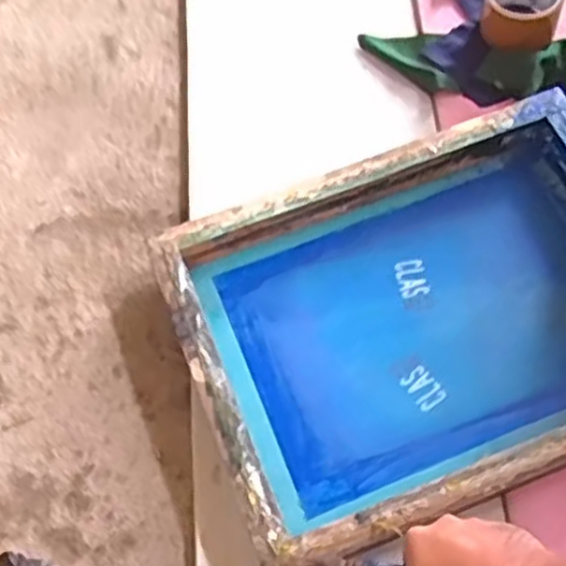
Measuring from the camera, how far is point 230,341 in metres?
0.725

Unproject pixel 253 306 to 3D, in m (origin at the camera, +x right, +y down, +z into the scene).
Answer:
(-0.029, 0.025, 0.742)

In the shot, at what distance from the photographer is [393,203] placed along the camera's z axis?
772 millimetres

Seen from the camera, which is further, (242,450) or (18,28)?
(18,28)

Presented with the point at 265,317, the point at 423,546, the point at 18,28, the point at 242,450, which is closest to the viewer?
the point at 423,546

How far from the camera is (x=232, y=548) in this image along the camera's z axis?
2.048ft

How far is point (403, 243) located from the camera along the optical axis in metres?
0.750

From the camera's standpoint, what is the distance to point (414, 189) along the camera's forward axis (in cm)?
77.0

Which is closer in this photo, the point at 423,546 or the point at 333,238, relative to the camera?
the point at 423,546

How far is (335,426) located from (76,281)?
0.313m

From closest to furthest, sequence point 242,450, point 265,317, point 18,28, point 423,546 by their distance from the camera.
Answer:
point 423,546 → point 242,450 → point 265,317 → point 18,28

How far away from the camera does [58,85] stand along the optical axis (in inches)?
35.94

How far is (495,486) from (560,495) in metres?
0.078

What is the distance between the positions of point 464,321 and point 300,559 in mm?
287

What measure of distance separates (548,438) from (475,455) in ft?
0.215

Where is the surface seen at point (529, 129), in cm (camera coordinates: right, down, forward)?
(25.2, -15.5, 76.2)

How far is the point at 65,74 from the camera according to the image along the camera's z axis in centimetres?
92.1

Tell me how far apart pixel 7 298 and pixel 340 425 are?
367 mm

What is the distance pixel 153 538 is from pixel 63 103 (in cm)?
51.6

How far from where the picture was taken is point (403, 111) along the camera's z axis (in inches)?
32.93

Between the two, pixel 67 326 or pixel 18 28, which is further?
pixel 18 28

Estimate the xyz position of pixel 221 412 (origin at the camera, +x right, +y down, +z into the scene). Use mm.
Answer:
(-54, 115, 651)

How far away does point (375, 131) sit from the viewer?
0.845m
